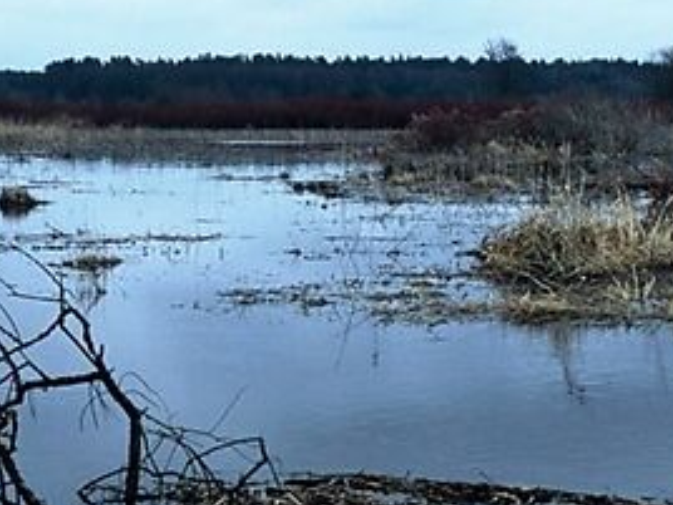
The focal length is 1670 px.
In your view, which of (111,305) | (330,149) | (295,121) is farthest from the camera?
(295,121)

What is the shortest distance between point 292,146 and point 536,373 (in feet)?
146

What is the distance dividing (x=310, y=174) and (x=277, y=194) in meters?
7.31

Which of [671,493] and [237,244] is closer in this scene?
[671,493]

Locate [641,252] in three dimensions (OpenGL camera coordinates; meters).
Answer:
(3.22, 0.01, -17.51)

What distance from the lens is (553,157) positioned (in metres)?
39.0

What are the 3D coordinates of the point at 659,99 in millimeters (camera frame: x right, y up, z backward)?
(10326, 4920, -53159)

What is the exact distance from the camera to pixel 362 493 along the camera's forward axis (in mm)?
8204

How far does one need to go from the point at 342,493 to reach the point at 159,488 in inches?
35.9

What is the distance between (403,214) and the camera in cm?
2657

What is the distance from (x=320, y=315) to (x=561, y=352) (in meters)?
2.87

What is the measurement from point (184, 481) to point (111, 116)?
213 ft

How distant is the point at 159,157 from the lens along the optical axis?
49240 mm

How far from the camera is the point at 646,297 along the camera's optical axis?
49.4 ft

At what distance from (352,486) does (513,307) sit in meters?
6.64

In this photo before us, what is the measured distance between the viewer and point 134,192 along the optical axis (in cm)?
3275

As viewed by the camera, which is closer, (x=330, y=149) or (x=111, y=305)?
(x=111, y=305)

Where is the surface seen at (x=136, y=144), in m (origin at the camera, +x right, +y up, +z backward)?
(-6.59, 3.57, -56.36)

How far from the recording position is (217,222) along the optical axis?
83.0 feet

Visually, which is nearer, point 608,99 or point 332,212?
point 332,212

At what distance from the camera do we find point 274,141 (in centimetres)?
6001

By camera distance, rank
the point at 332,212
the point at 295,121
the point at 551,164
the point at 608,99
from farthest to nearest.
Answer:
the point at 295,121 → the point at 608,99 → the point at 551,164 → the point at 332,212

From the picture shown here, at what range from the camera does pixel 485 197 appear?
101 ft
